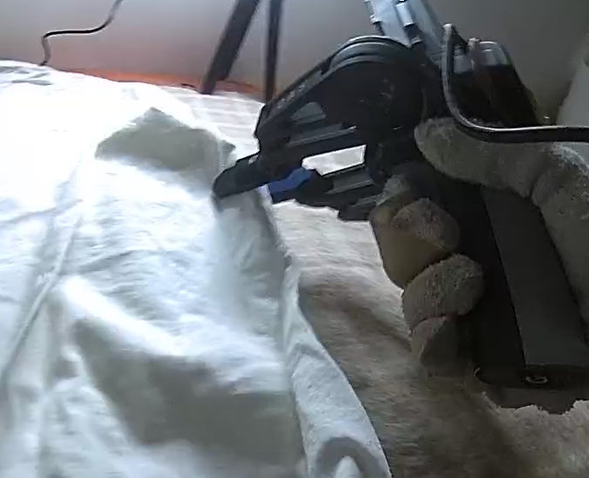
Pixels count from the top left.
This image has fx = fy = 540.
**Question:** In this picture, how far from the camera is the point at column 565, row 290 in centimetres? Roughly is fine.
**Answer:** 17 centimeters

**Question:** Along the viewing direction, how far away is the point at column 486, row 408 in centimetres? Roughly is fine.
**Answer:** 24 centimeters

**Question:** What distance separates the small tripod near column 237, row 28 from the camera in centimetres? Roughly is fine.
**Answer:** 55 centimeters

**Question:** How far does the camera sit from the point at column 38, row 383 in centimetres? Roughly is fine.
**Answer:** 18 centimeters

